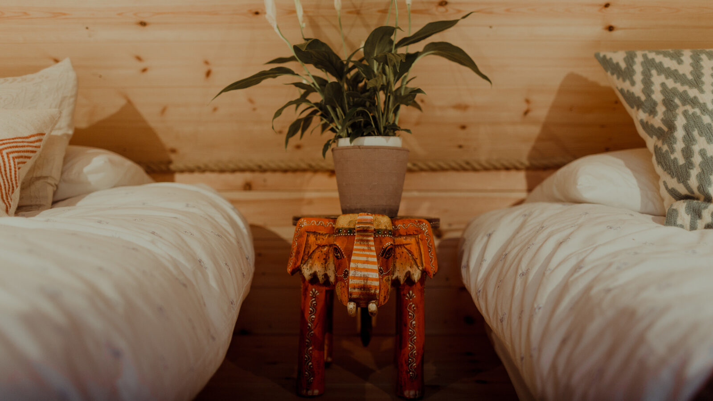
- What depth would a depth sensor at the camera report for the terracotta plant pot at (370, 178)? Measure in m.
- 1.16 metres
- Between the white pillow at (606, 182) and the terracotta plant pot at (370, 178), how far is it? Measure in m.
- 0.56 metres
- Say the depth of the white pillow at (606, 182). Measure in m.
- 1.17 metres
- How far away does pixel (262, 313) sit from the point where this was shot? Measure in m.
- 1.61 metres
